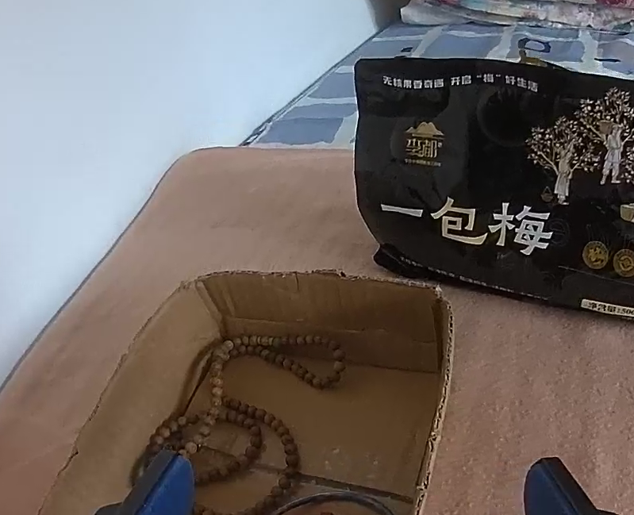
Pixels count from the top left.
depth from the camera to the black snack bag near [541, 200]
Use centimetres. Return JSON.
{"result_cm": 26.5}
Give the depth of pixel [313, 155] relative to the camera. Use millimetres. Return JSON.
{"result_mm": 512}
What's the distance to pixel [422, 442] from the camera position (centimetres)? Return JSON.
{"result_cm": 23.6}
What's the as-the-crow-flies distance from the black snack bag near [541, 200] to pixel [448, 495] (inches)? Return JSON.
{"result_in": 6.9}
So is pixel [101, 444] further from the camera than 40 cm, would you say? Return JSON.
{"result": false}
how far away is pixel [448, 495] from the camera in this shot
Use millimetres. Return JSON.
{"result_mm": 214}
